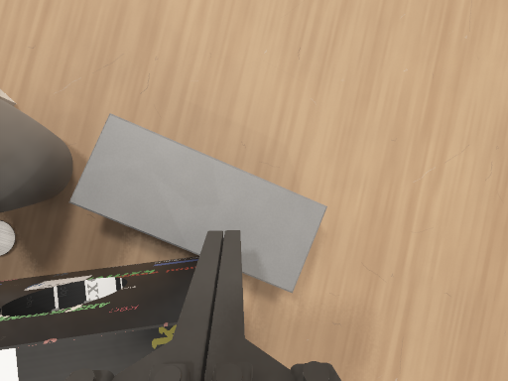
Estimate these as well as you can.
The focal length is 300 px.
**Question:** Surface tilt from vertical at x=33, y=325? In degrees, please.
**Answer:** 0

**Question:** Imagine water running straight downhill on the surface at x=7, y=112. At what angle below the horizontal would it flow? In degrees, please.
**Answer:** 85

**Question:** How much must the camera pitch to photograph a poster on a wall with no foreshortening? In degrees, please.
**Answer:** 85

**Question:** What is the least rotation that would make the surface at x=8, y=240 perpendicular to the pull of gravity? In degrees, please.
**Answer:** 1

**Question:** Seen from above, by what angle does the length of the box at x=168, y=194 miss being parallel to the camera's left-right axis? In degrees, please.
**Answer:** 23

